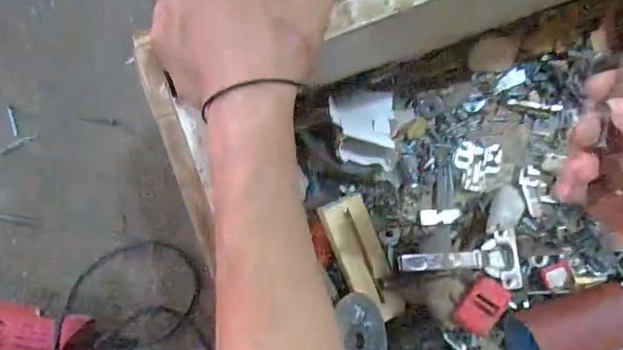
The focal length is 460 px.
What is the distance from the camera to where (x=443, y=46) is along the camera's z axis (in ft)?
1.52

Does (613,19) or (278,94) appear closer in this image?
(278,94)

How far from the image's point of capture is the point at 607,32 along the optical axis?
1.507ft

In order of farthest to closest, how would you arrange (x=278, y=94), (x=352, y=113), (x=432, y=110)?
(x=432, y=110)
(x=352, y=113)
(x=278, y=94)

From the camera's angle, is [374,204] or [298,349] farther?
[374,204]

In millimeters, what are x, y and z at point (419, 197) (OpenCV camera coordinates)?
(116, 24, 491)

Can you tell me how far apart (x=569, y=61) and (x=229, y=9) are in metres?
0.38

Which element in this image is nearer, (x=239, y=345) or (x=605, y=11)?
(x=239, y=345)

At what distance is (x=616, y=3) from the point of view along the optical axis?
1.459 ft

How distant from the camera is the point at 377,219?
0.49 metres

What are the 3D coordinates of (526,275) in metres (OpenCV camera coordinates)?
(0.216, 0.100, 0.458)

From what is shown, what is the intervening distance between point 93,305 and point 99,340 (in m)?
0.04

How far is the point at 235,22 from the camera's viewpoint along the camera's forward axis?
8.91 inches

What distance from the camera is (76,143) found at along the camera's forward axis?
570 mm

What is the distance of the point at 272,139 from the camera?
22.5 centimetres

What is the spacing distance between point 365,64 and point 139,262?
0.35 m

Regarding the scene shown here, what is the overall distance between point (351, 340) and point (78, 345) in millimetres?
297

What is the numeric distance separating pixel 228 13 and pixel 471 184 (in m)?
0.34

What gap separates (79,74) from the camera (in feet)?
1.90

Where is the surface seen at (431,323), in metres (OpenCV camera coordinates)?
(0.120, 0.149, 0.457)

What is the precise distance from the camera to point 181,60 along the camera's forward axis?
0.809ft

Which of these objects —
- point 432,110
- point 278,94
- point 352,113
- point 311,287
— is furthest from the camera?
point 432,110

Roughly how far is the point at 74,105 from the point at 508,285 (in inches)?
21.14
